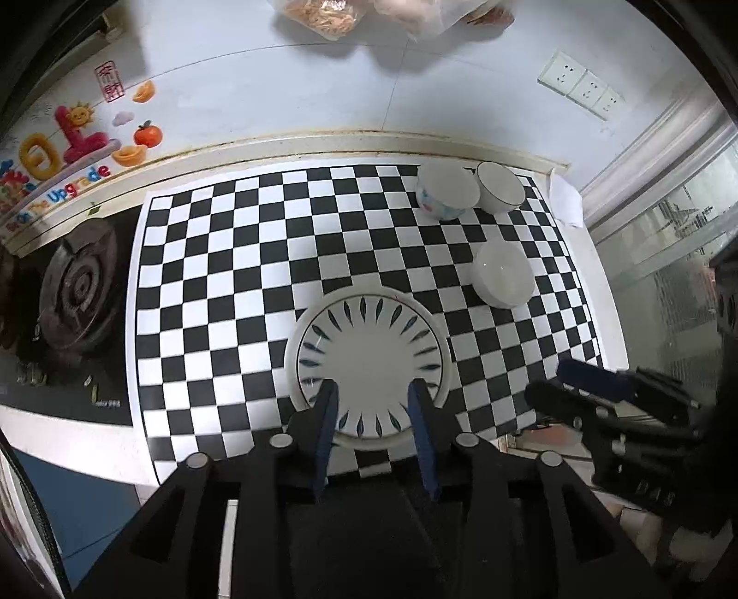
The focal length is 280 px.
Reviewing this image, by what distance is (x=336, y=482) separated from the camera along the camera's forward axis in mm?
318

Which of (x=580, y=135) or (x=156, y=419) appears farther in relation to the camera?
(x=580, y=135)

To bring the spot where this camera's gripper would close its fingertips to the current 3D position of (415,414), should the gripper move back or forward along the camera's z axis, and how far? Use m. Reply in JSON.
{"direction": "back", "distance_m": 0.030}

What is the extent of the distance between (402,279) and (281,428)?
0.895ft

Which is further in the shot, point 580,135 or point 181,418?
point 580,135

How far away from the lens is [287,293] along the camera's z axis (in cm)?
38.3

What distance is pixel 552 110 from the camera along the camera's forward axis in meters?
0.385

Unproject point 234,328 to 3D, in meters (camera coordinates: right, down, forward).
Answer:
(-0.188, 0.022, 0.355)

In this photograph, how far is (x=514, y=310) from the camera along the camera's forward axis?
439 mm

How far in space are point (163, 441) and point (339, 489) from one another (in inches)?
10.15

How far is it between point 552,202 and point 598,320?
29.9 cm

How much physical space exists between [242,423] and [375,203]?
39.5 cm

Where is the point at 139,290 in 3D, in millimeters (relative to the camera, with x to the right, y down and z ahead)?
(-366, -35, 334)

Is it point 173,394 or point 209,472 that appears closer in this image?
point 209,472

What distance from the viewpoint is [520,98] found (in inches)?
14.55

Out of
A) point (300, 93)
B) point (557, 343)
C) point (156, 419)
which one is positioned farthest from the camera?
point (557, 343)

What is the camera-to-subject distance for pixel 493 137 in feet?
1.588

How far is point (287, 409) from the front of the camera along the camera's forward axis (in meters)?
0.338

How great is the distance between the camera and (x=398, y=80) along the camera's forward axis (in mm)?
344

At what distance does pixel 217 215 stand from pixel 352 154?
27.5 cm

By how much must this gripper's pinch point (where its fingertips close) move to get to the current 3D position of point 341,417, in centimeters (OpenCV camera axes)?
(-3.5, 9.0, 18.8)

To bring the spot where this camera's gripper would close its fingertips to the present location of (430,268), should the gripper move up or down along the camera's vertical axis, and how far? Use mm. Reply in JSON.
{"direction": "up", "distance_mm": 104}

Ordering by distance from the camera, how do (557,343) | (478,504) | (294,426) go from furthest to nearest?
(557,343), (294,426), (478,504)

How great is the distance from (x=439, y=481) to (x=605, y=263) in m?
0.875

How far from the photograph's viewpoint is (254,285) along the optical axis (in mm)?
377

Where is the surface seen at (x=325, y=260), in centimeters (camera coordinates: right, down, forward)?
(-6.6, -7.6, 40.7)

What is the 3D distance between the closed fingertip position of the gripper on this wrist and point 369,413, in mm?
216
